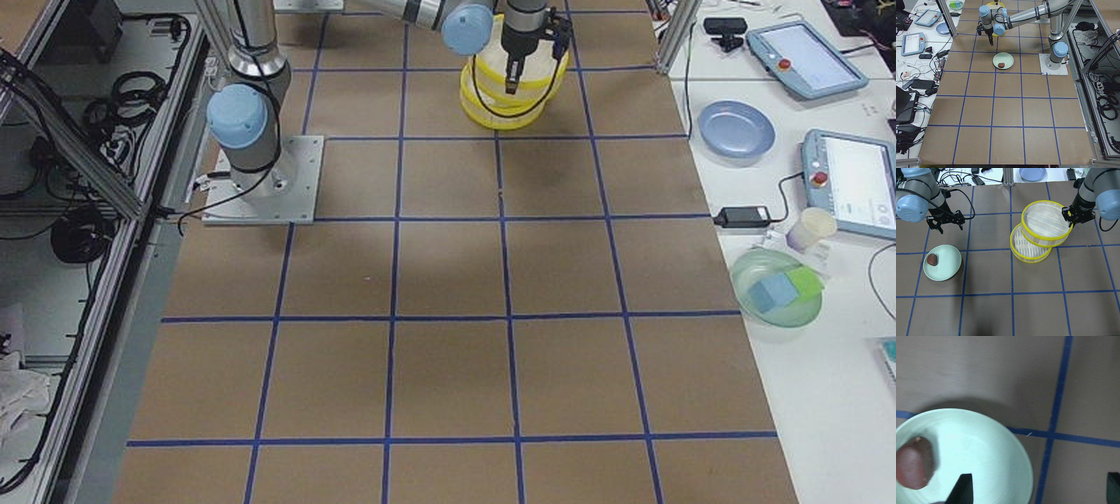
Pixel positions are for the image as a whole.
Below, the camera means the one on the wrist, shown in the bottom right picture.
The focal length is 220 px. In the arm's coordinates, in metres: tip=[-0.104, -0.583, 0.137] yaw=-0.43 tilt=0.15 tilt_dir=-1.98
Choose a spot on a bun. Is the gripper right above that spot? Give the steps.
Bun: at (911, 467)
Spot straight below the gripper: (1030, 416)
Offset right in the picture ≈ -0.148 m
Offset up in the picture ≈ -0.050 m
Picture right, in the arm's axes = (cos(yaw), sin(yaw)) = (cos(-0.43), sin(-0.43)) = (0.909, -0.417)
Picture up, in the arm's axes = (-sin(yaw), cos(yaw)) = (0.417, 0.909)
Move = offset right × picture right + offset up × picture up = -0.148 × (0.909, -0.417) + (-0.050) × (0.417, 0.909) = (-0.155, 0.016) m
Target = tip + move = (-0.104, -0.583) + (-0.155, 0.016) = (-0.259, -0.567) m
Length of the move = √((-0.155)² + 0.016²) = 0.156 m
Lined up (within 0.02 m)? 0.156 ≥ 0.02, so no
